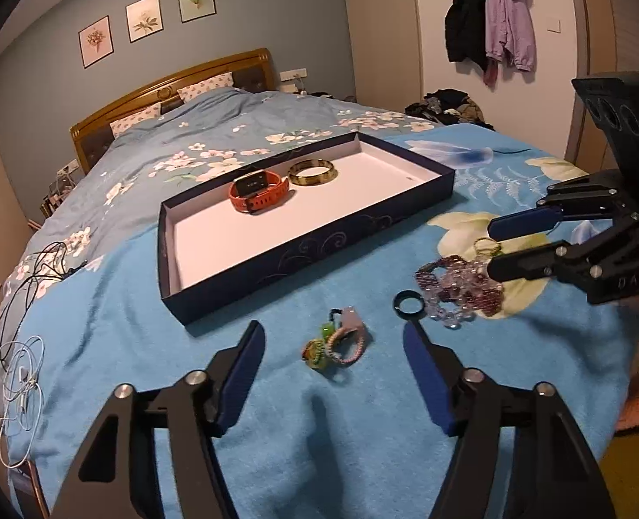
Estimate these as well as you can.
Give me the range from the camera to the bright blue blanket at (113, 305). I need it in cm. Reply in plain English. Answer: The z-distance from the camera to the bright blue blanket at (113, 305) is 20.8 cm.
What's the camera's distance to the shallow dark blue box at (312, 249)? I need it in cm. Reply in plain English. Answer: The picture puts the shallow dark blue box at (312, 249) at a depth of 20.7 cm.
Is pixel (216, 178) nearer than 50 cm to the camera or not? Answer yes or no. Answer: Yes
